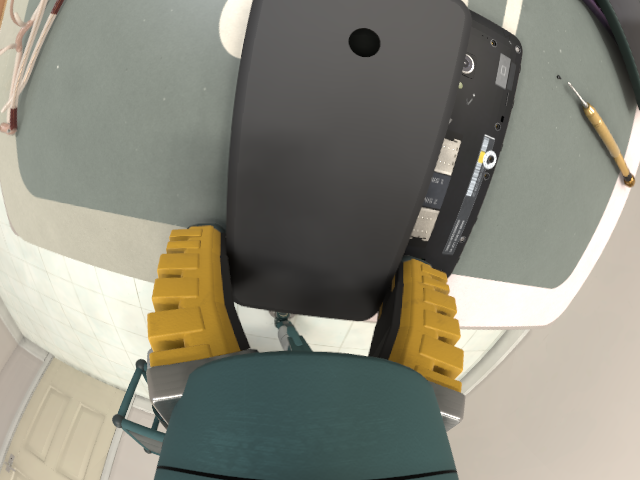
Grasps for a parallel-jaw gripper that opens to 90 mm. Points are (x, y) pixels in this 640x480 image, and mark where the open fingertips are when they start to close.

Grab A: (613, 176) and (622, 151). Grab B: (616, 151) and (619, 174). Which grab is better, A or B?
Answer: A

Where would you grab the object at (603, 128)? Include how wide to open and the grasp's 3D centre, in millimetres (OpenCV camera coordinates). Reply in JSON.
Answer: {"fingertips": [[599, 158], [610, 125]], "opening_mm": 30, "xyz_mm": [212, -73, 101]}

